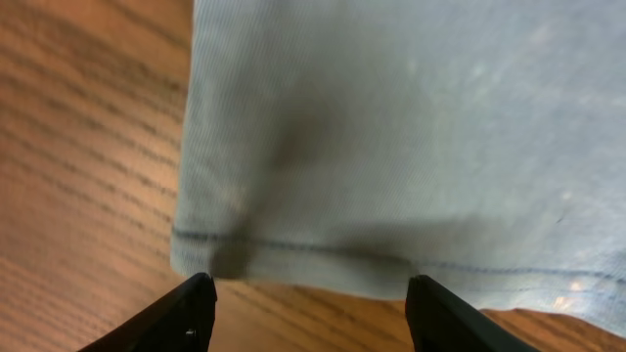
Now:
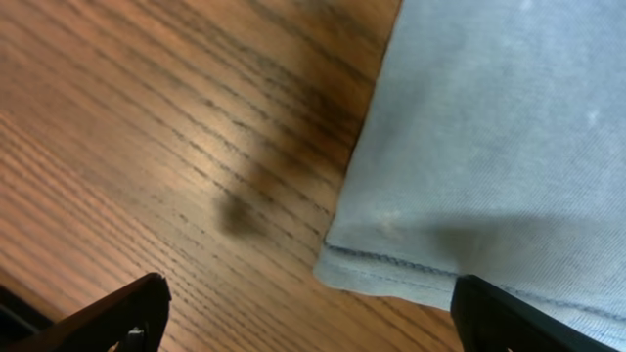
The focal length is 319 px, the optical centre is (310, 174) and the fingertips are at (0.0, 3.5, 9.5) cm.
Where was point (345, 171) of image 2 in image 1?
[180, 146]
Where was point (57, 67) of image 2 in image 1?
out of view
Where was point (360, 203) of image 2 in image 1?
[200, 180]
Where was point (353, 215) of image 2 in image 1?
[195, 194]
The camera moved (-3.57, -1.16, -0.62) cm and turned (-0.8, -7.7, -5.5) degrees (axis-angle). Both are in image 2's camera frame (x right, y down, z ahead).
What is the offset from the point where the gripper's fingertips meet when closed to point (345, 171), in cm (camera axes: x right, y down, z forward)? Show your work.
Match in image 1: (180, 146)
Lens distortion: small
With the camera's turn undone = (180, 146) rotated by (0.8, 7.7, 5.5) degrees = (231, 133)
Parallax in x = 231 - 345 = -114 px
Pixels from centre = 231 - 310 = -79 px
Depth = (focal length * move right - pixels from centre * move ahead) / parallax = (319 * (-3.57) - (-79) * (-0.62)) / (-114) = (-1138.83 - 48.98) / (-114) = -1187.81 / (-114) = 10.4 cm
Right of the camera = (x - centre x) * depth / focal length = (345 - 310) * 10.4 / 319 = 1.1 cm
Down from the camera = (y - centre y) * depth / focal length = (171 - 174) * 10.4 / 319 = -0.1 cm
From the fingertips = (right, down, depth) - fingertips = (1.1, -0.1, 10.4) - (0.0, 3.5, 9.5) = (1.1, -3.6, 0.9) cm
Between the fingers? no
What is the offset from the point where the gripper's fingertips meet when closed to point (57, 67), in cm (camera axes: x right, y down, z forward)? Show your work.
Match in image 1: out of view, so can't triangulate
Depth by eye ~ 10.4 cm
Right of the camera ~ -8.4 cm
Down from the camera ~ -3.5 cm
From the fingertips = (right, down, depth) - fingertips = (-8.4, -3.5, 10.4) - (0.0, 3.5, 9.5) = (-8.4, -7.0, 0.9) cm
Between the fingers? no
